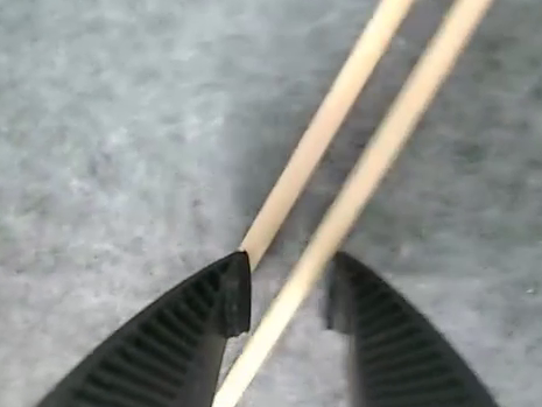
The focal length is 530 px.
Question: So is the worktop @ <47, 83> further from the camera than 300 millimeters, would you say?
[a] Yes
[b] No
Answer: [b]

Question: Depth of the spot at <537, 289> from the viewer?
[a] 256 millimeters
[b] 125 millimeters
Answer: [b]

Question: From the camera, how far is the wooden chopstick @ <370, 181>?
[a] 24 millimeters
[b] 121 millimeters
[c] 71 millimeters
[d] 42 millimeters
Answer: [b]

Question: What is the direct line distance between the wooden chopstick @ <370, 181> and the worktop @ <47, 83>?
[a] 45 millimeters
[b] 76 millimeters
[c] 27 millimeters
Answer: [b]

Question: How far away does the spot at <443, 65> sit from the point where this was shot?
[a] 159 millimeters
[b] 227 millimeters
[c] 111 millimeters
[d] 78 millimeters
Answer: [c]

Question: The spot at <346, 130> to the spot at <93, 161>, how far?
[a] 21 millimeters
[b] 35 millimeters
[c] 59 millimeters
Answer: [c]

